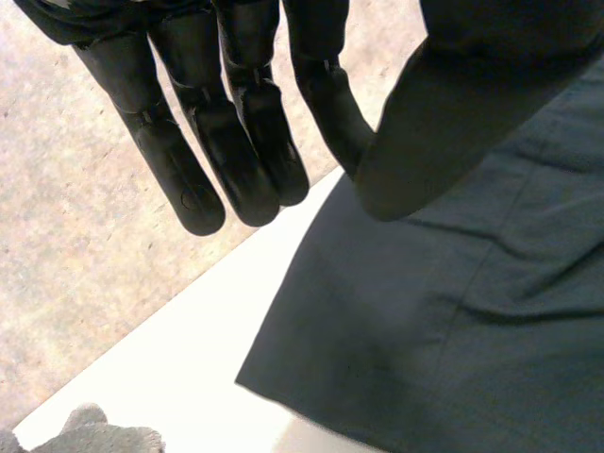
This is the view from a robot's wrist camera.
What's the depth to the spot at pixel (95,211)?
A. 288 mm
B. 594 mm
B
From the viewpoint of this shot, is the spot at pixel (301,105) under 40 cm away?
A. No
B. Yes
A
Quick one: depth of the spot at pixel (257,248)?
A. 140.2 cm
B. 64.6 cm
B
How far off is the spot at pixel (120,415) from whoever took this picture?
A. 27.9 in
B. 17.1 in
B
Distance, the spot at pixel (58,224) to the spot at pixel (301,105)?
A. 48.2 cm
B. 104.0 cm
A
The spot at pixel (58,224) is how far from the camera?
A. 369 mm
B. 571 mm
B
